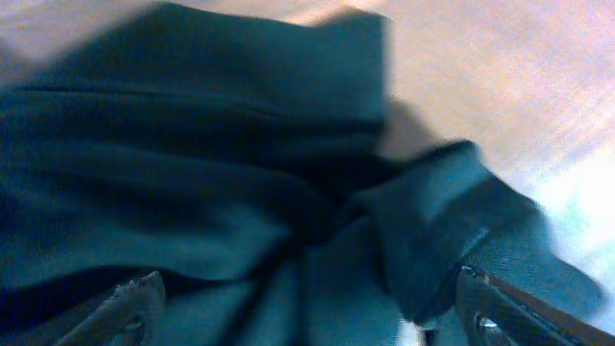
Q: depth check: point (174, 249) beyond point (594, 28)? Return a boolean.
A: false
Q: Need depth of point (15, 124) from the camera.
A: 14.9 centimeters
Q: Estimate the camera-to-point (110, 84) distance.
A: 16.2 centimeters
